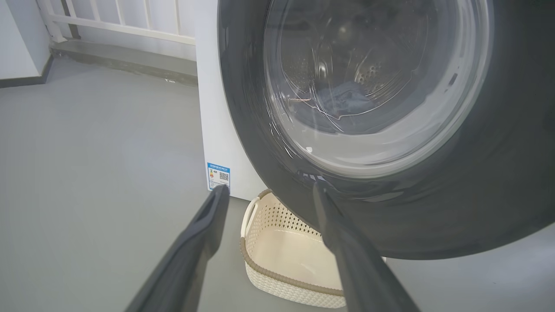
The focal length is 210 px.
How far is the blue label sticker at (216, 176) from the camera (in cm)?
58.4
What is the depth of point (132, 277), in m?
0.426
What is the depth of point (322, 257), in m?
0.541
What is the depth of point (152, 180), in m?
0.640
